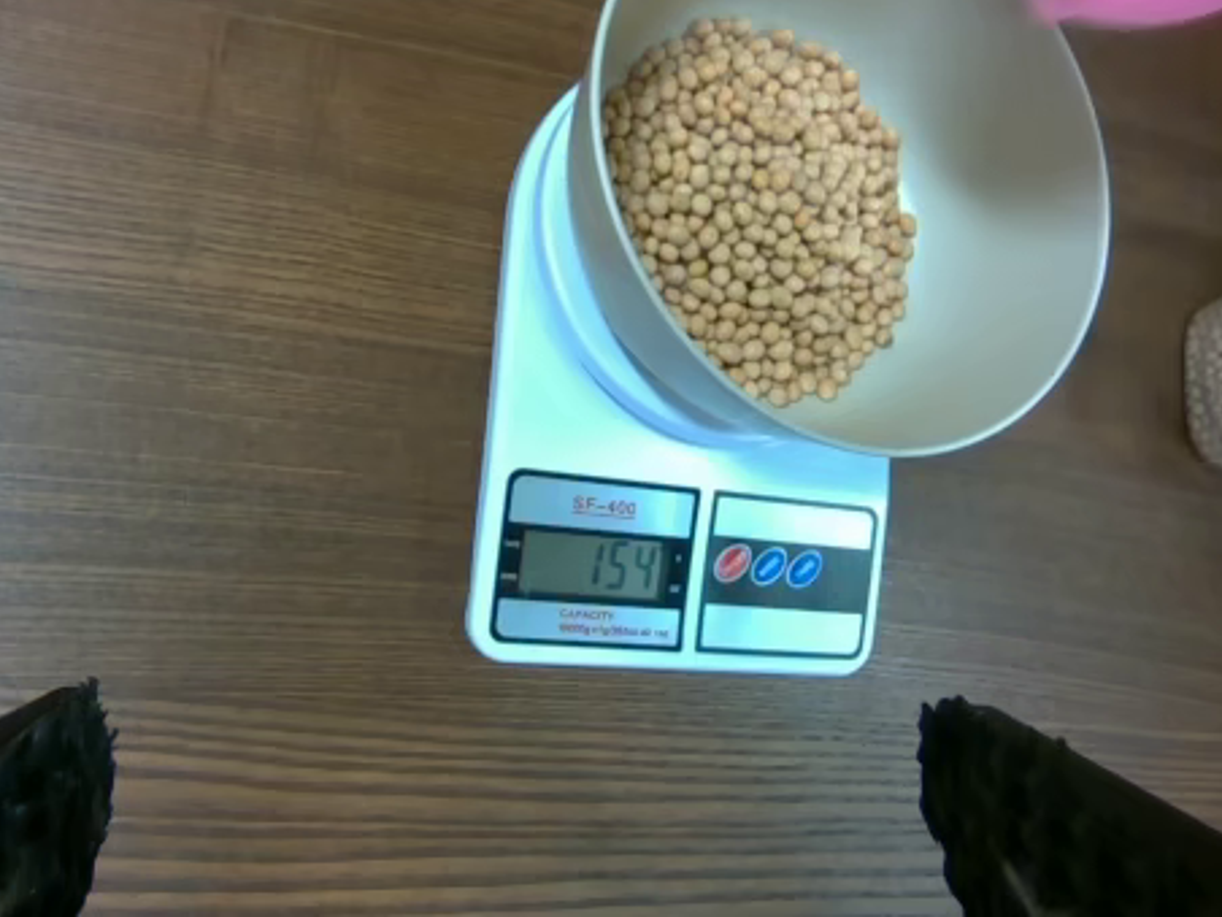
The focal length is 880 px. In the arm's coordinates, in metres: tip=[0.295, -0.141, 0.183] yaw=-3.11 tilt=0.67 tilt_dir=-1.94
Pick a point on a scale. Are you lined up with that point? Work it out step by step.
Scale: at (677, 528)
Where the gripper would land if it went straight down: (356, 625)
Offset right in the picture ≈ 0.103 m
Offset up in the picture ≈ 0.032 m
Picture right, in the arm's axes = (cos(yaw), sin(yaw)) = (cos(-3.11), sin(-3.11)) = (-1.000, -0.032)
Picture up, in the arm's axes = (-sin(yaw), cos(yaw)) = (0.032, -1.000)
Move = offset right × picture right + offset up × picture up = 0.103 × (-1.000, -0.032) + 0.032 × (0.032, -1.000) = (-0.102, -0.035) m
New position = tip + move = (0.295, -0.141) + (-0.102, -0.035) = (0.193, -0.176) m
Length of the move = √((-0.102)² + (-0.035)²) = 0.108 m
Lined up (within 0.02 m)? 0.108 ≥ 0.02, so no
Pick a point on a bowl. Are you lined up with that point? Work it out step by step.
Bowl: at (917, 6)
Where the gripper would land if it went straight down: (356, 625)
Offset right in the picture ≈ 0.159 m
Offset up in the picture ≈ 0.196 m
Picture right, in the arm's axes = (cos(yaw), sin(yaw)) = (cos(-3.11), sin(-3.11)) = (-1.000, -0.032)
Picture up, in the arm's axes = (-sin(yaw), cos(yaw)) = (0.032, -1.000)
Move = offset right × picture right + offset up × picture up = 0.159 × (-1.000, -0.032) + 0.196 × (0.032, -1.000) = (-0.153, -0.201) m
New position = tip + move = (0.295, -0.141) + (-0.153, -0.201) = (0.142, -0.342) m
Length of the move = √((-0.153)² + (-0.201)²) = 0.253 m
Lined up (within 0.02 m)? 0.253 ≥ 0.02, so no
